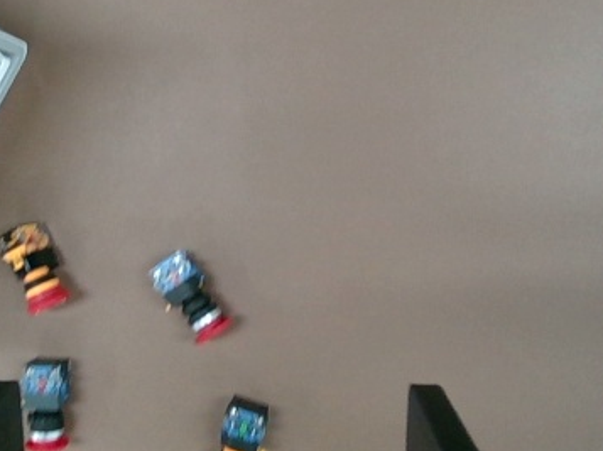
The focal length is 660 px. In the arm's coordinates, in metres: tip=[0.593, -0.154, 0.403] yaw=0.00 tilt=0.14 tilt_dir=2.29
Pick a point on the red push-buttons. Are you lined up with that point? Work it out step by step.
Red push-buttons: pixel (242, 443)
Spot straight below the gripper: (288, 252)
Offset right in the image ~ -0.040 m
Offset up in the image ~ -0.159 m
Image right, in the arm's axes = (cos(yaw), sin(yaw)) = (cos(0.00), sin(0.00)) = (1.000, 0.000)
Image up, in the arm's axes = (-sin(yaw), cos(yaw)) = (0.000, 1.000)
Move = offset right * image right + offset up * image up = -0.040 * (1.000, 0.000) + (-0.159) * (0.000, 1.000) = (-0.040, -0.159) m
New position = tip + move = (0.593, -0.154) + (-0.040, -0.159) = (0.553, -0.313) m
Length of the move = sqrt((-0.040)**2 + (-0.159)**2) = 0.164 m
Lined up (within 0.02 m)? 0.164 >= 0.02, so no
